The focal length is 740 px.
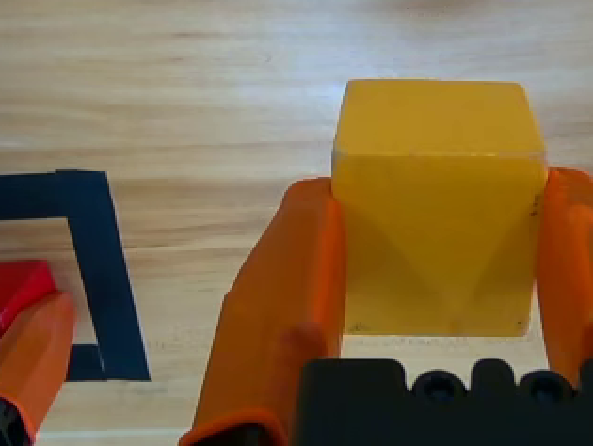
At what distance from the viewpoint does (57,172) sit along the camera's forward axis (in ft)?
0.995

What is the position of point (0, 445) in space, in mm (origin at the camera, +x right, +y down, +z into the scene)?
(-93, 70, 258)

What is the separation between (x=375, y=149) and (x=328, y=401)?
6.2 centimetres

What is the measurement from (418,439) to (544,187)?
0.070m

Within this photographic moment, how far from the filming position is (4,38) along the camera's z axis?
0.280 metres

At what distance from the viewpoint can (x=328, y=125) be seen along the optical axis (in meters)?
0.277

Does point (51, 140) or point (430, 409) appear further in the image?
point (51, 140)

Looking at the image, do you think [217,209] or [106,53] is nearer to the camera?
[106,53]

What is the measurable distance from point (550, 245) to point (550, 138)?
0.154 meters

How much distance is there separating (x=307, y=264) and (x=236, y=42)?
0.167 m

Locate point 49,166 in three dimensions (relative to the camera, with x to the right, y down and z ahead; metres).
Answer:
(-0.095, -0.023, 0.302)

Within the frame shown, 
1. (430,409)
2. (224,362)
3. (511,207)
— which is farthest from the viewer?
(511,207)

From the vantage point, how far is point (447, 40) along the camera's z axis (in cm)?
25.5

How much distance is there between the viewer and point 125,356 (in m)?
0.342

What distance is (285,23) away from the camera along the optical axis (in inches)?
10.28

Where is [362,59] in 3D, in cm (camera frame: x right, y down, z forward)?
(2.4, -5.9, 26.3)

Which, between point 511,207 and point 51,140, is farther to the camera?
point 51,140

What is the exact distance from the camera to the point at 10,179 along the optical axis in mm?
308

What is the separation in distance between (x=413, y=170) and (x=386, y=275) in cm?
2.4

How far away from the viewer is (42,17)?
274 mm

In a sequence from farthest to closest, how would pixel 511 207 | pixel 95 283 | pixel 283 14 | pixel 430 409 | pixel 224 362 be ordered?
pixel 95 283 → pixel 283 14 → pixel 511 207 → pixel 224 362 → pixel 430 409

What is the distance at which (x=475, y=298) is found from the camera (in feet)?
0.471
